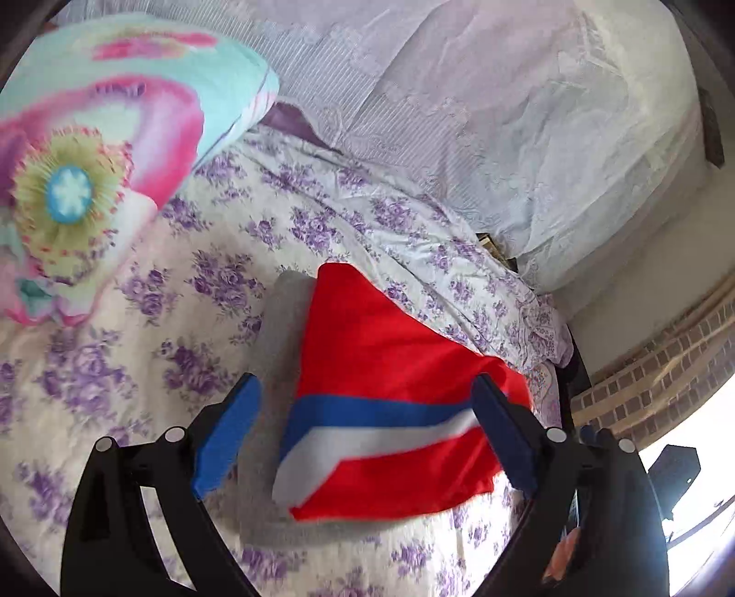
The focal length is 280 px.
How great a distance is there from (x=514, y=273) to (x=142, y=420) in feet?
2.28

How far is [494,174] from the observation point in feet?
1.38

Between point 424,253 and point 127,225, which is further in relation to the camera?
point 424,253

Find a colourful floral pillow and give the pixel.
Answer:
[92, 161]

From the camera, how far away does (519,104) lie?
330 mm

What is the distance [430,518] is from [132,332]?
35.9cm

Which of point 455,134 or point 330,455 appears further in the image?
point 455,134

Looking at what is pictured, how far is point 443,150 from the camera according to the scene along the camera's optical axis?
1.342ft

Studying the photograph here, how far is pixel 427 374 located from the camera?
0.20 m

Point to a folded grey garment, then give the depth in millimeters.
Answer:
(280, 322), 218 millimeters

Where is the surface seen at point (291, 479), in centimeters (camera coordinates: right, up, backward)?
(-4.3, -10.5, -13.9)

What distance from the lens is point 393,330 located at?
20.8 centimetres

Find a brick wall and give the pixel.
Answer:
[666,368]

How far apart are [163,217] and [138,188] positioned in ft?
0.28

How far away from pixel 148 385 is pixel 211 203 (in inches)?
8.31

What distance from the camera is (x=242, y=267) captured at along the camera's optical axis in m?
0.27

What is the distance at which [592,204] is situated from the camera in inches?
17.41

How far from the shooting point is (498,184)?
0.43 m

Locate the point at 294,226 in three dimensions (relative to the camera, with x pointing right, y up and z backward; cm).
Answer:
(-9.1, 9.7, -34.7)

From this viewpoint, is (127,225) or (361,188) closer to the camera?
(127,225)
